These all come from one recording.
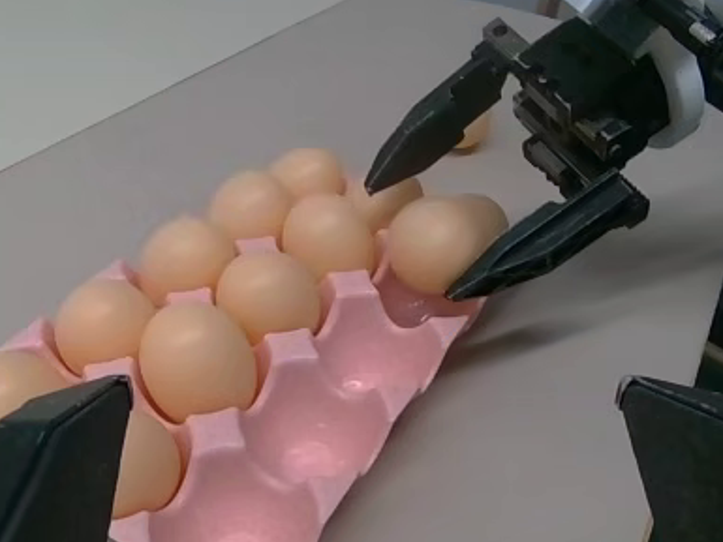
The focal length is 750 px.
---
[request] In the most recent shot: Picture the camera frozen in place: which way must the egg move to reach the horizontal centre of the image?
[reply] right
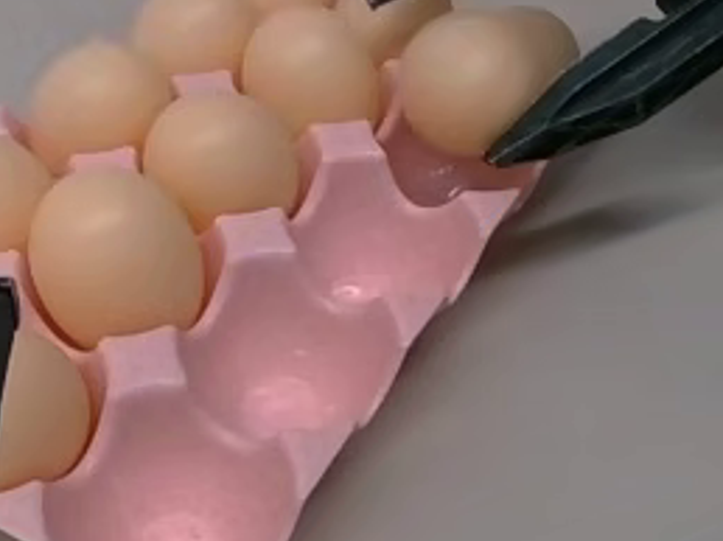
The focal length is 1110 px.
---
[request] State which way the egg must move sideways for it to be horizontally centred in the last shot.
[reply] right
